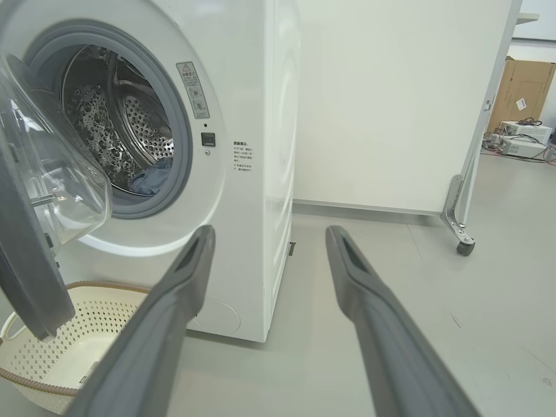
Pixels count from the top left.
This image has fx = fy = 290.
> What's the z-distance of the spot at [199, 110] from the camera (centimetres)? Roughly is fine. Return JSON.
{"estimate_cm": 40}
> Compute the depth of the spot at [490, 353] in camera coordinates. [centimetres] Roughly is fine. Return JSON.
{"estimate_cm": 63}
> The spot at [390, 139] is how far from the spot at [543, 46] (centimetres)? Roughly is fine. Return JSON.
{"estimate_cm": 250}
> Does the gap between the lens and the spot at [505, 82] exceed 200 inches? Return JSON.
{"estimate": false}
